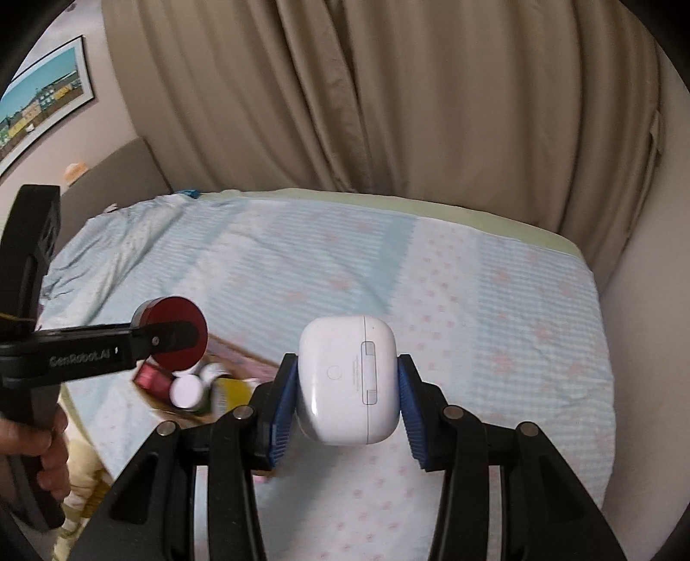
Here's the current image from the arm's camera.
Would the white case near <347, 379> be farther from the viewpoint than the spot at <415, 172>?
Nope

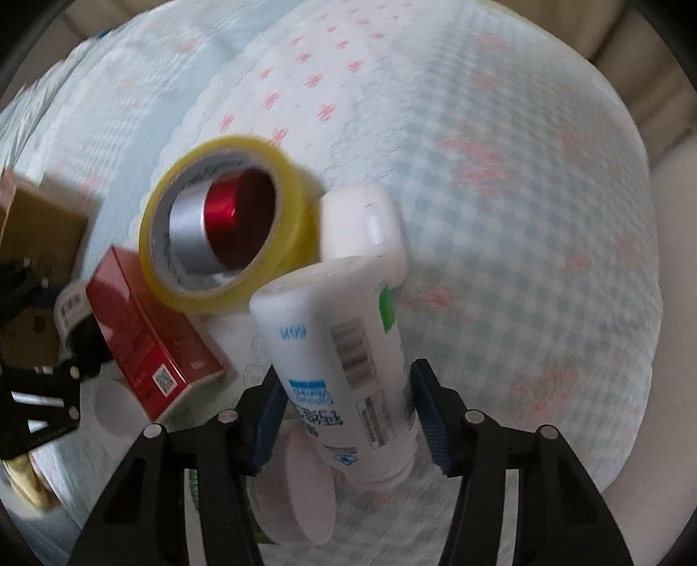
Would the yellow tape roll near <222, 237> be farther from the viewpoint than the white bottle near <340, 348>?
Yep

